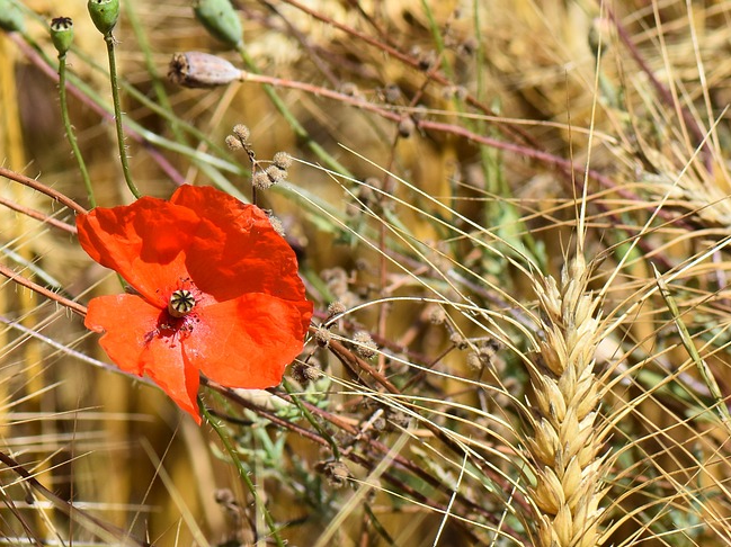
Operator: How much jaw opening does the red poppy flower at (196, 293) require in inches?
Robot: approx. 2.4 inches
